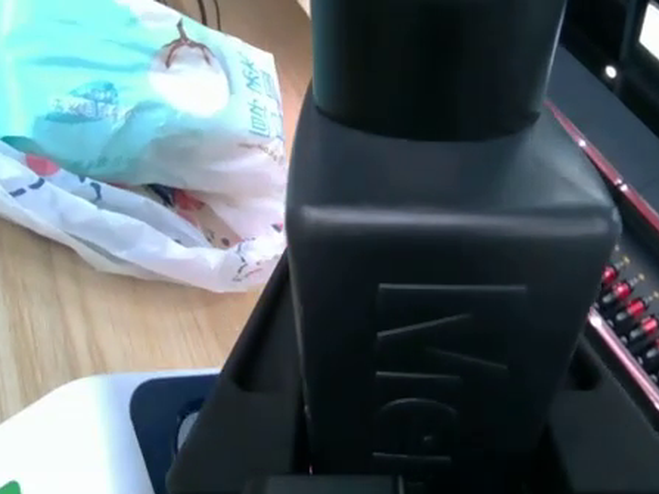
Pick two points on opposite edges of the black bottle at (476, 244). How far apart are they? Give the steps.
Real size ≈ 3.6 cm
Edges: (289, 244), (614, 244)
Apparent size = 614 − 289 = 325 px
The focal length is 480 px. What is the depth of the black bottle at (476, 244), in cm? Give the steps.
Depth = focal length × real size ÷ apparent size = 480 × 3.6 ÷ 325 = 5.3 cm
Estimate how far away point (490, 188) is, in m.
0.054
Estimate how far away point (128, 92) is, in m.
0.211
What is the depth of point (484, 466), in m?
0.076
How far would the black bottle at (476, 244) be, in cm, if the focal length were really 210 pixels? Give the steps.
Depth = focal length × real size ÷ apparent size = 210 × 3.6 ÷ 325 = 2.3 cm
